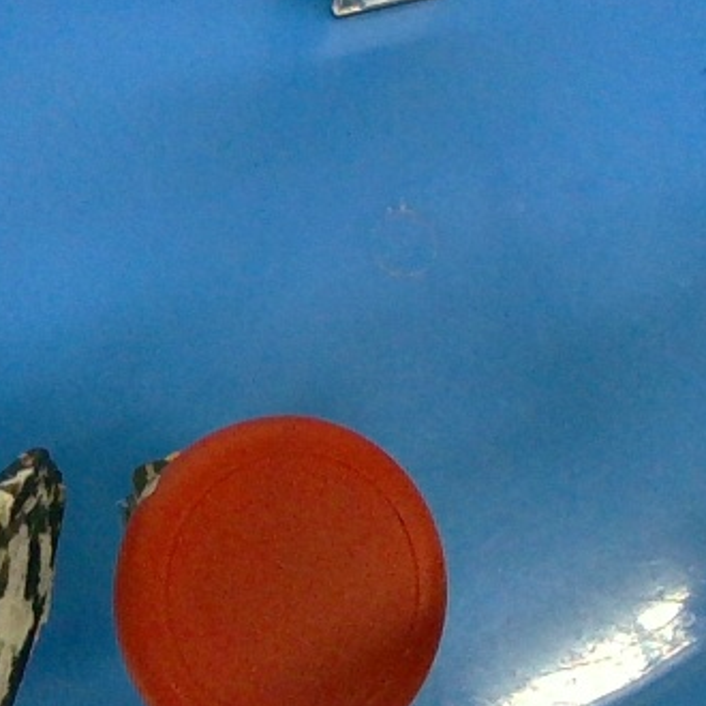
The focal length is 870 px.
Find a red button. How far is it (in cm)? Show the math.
Position in the image: (283, 589)
Endpoints: (114, 594), (448, 594)
Size in the image = 448 - 114 = 334 px
Physical size ≈ 3.7 cm
Depth = focal length · physical size / size in the image = 870 · 3.7 / 334 = 9.6 cm
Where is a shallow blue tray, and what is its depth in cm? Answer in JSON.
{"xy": [653, 178], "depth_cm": 22.0}
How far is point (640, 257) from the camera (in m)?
0.211
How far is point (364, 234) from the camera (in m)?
0.195
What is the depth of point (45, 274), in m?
0.175
